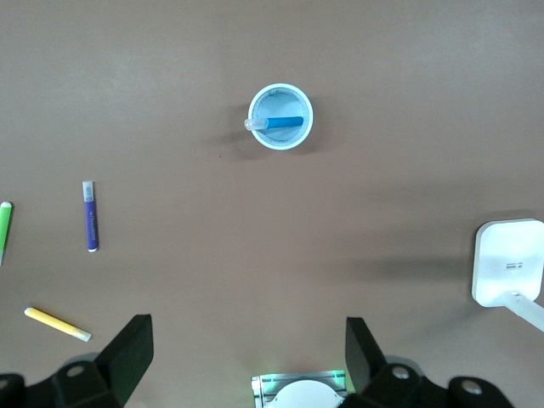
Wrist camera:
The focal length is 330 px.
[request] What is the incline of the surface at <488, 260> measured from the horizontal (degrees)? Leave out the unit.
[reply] 1
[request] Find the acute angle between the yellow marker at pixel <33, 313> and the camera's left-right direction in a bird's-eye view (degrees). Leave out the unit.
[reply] 28
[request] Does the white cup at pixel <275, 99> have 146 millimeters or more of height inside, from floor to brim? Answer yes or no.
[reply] No
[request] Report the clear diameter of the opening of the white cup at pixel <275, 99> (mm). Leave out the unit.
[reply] 81
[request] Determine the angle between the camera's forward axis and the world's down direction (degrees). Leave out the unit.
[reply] 15
